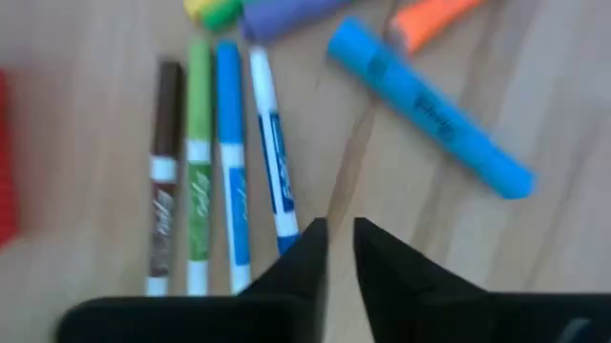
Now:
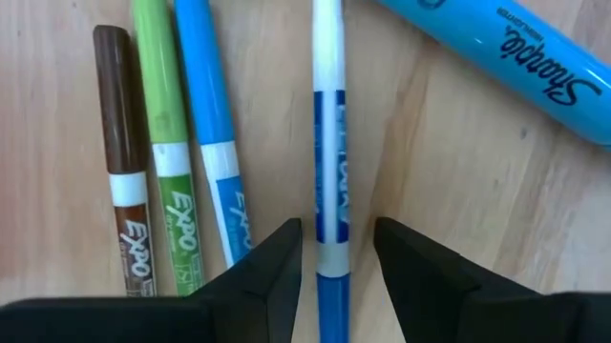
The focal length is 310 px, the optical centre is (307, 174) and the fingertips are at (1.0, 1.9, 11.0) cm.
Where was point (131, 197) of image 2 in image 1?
[166, 174]
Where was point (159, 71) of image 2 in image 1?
[199, 92]
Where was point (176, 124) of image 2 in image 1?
[205, 126]
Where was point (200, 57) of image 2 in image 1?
[230, 90]
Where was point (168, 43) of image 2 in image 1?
[207, 74]
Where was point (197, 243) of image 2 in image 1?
[208, 212]
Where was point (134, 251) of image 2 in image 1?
[162, 214]
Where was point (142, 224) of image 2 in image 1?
[170, 196]
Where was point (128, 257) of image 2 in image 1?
[156, 219]
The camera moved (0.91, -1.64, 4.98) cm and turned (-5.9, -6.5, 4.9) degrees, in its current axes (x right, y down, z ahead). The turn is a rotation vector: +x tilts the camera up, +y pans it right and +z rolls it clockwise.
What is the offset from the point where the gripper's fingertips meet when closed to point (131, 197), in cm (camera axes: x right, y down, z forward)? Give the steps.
In image 1: (166, 174)
Lens distortion: small
Without the rotation = (166, 174) rotated by (5.9, 6.5, -4.9) degrees = (205, 153)
Shift in x = 205 − 131 = 74 px
Pixels from centre = 205 − 307 = -102 px
Depth = (focal length × move right − pixels from centre × move ahead) / shift = (310 × 0.91 − (-102) × 4.98) / 74 = (282.1 − (-507.96)) / 74 = 790.06 / 74 = 10.7 cm
Right of the camera = (x − centre x) × depth / focal length = (131 − 307) × 10.7 / 310 = -6.1 cm
Down from the camera = (y − centre y) × depth / focal length = (197 − 174) × 10.7 / 310 = 0.8 cm
From the fingertips = (right, down, depth) − fingertips = (-6.1, 0.8, 10.7) − (1.0, 1.9, 11.0) = (-7.1, -1.1, -0.3) cm
Between the fingers? no
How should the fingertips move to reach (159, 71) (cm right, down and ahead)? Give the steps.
In image 1: (199, 92)
Lens distortion: small
Without the rotation = (199, 92) rotated by (5.9, 6.5, -4.9) degrees = (227, 68)
Shift in x = 227 − 159 = 68 px
Pixels from centre = 227 − 307 = -80 px
Depth = (focal length × move right − pixels from centre × move ahead) / shift = (310 × 0.91 − (-80) × 4.98) / 68 = (282.1 − (-398.4)) / 68 = 680.5 / 68 = 10.0 cm
Right of the camera = (x − centre x) × depth / focal length = (159 − 307) × 10.0 / 310 = -4.8 cm
Down from the camera = (y − centre y) × depth / focal length = (71 − 174) × 10.0 / 310 = -3.3 cm
From the fingertips = (right, down, depth) − fingertips = (-4.8, -3.3, 10.0) − (1.0, 1.9, 11.0) = (-5.8, -5.2, -1.0) cm
Between the fingers? no
